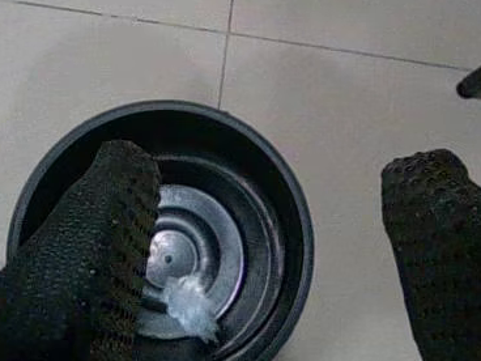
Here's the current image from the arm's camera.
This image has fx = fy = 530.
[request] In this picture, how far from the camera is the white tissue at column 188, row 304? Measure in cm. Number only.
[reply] 58.4
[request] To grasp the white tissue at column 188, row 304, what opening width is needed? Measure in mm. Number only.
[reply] 45
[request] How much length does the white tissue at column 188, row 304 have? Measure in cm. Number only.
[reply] 6.6
